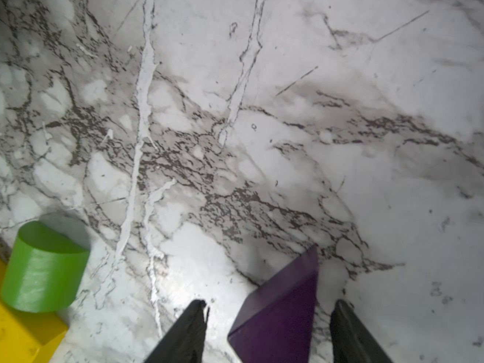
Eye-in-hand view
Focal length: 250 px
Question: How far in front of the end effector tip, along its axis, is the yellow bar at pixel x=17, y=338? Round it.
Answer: 1 cm

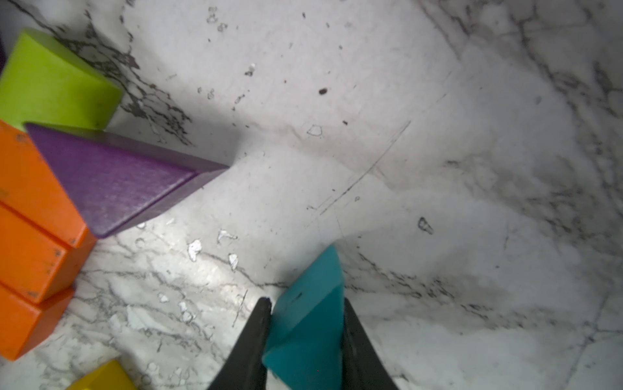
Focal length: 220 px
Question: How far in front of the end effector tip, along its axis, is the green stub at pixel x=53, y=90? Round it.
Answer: 2 cm

